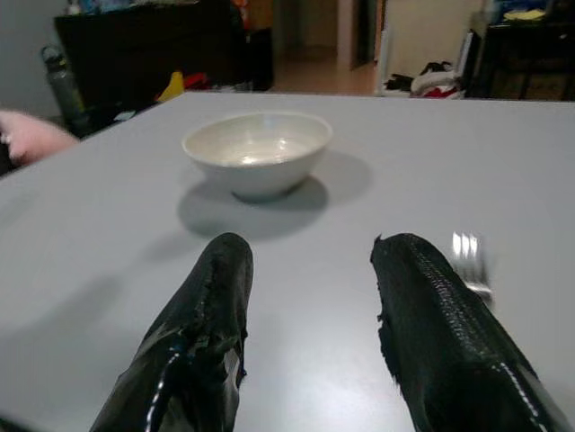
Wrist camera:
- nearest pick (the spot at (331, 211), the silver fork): silver fork
